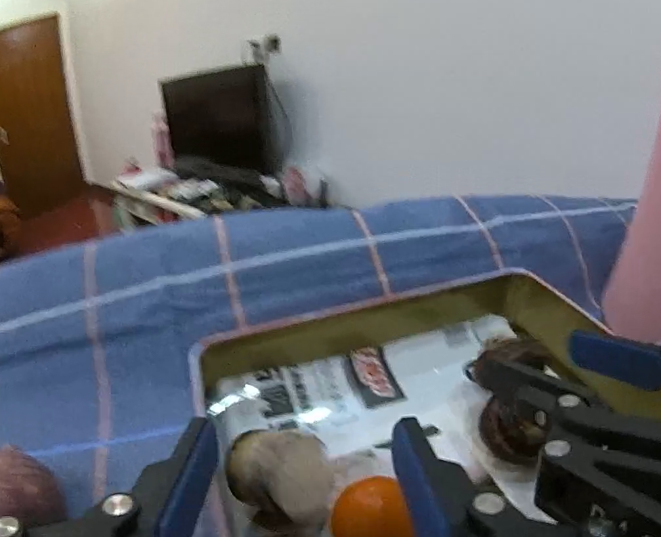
- How far do you reckon the pale brown root fruit located at (282, 480) is from the orange located at (373, 522)? A rough figure will do.
- roughly 37mm
- Farther one, the purplish round fruit located at (12, 490) or pixel (436, 150)?
- pixel (436, 150)
- Check if pixel (436, 346) is closer to camera than the pale brown root fruit located at (282, 480).
- no
- If you measured straight from the purplish round fruit located at (12, 490) to pixel (369, 18) with a ruler, what would you get? A rough figure will do.
- roughly 1361mm
- distance from camera to pixel (324, 172)? A rough figure will do.
- roughly 1484mm
- What is the Euclidean distance between pixel (324, 172) and pixel (517, 132)? A rough figure will do.
- roughly 744mm
- Please report the distance between the lens and the orange located at (373, 522). A rough figure will do.
- roughly 117mm
- Estimate the camera's range to pixel (369, 18). A rough figure will do.
- roughly 1100mm
